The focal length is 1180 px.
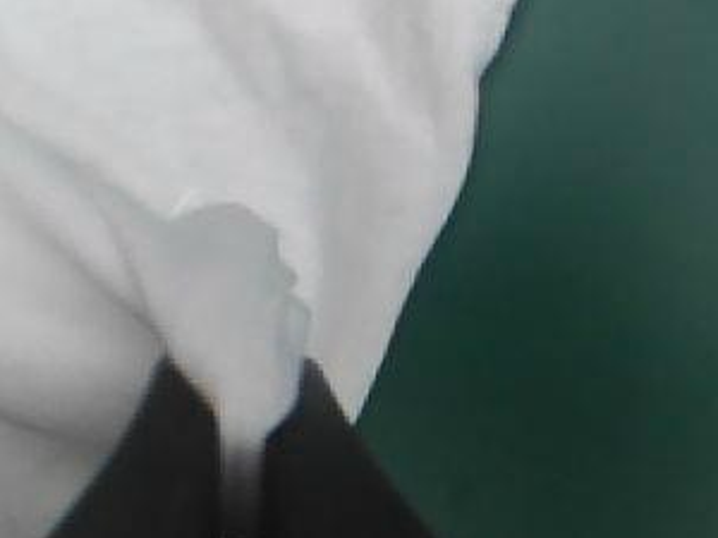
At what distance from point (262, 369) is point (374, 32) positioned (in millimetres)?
103

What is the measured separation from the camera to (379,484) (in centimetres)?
9.6

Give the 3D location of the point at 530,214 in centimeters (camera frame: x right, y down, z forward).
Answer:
(2.8, -0.9, 20.3)

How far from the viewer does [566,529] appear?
205 millimetres

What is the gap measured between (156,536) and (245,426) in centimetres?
2.1

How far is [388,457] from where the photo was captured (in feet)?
0.684

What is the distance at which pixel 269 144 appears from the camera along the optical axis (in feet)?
0.683

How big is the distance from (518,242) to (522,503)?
0.043m

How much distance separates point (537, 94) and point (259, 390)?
0.107 meters

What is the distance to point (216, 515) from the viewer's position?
3.76 inches

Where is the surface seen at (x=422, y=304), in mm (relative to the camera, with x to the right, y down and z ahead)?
(11, 6, 206)

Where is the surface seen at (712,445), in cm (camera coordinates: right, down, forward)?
(5.5, 2.7, 20.1)

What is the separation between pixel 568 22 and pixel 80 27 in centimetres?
8.6

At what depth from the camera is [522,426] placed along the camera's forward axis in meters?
0.205

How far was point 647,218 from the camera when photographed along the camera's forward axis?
0.655 ft

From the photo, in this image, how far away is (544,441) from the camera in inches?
8.05

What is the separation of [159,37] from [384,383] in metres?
0.073

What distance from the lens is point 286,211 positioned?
0.207 meters
